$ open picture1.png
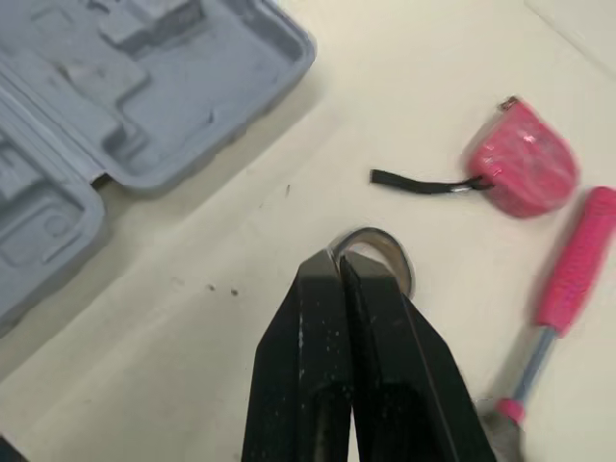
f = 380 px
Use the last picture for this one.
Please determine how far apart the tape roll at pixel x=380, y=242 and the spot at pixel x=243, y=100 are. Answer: Best guess: 95 millimetres.
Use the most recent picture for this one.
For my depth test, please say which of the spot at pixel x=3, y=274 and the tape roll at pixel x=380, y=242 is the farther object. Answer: That would be the tape roll at pixel x=380, y=242.
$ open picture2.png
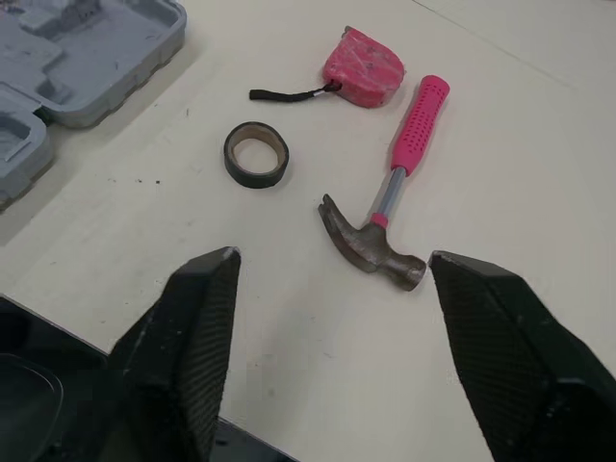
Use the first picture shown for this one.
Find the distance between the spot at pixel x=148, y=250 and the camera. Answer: Its depth is about 159 millimetres.
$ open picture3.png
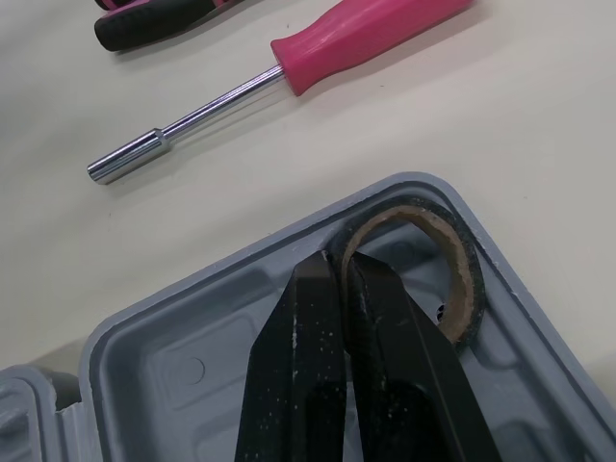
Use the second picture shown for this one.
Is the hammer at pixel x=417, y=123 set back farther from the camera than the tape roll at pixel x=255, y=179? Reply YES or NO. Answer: YES
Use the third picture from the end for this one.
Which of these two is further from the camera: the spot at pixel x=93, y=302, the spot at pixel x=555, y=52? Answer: The spot at pixel x=555, y=52 is further away.
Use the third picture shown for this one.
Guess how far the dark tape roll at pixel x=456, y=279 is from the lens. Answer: Looks like 92 millimetres.
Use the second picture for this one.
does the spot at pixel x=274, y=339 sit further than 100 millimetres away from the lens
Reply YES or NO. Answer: YES
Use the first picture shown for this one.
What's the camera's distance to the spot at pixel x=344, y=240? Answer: Maybe 178 millimetres.
